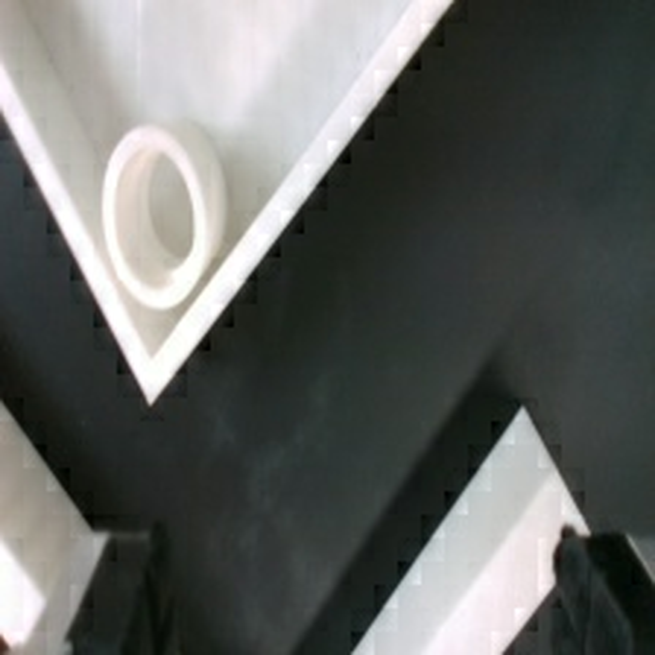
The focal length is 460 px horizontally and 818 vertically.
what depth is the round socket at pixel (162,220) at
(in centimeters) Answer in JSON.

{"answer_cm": 17.1}

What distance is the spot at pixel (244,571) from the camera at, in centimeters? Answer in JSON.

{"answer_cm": 19.6}

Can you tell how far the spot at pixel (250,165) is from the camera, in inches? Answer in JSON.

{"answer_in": 6.6}

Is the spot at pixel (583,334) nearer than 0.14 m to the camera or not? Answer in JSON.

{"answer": false}

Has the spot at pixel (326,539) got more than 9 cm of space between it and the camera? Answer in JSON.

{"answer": true}

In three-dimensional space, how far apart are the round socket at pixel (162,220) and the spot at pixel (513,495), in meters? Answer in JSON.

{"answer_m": 0.141}

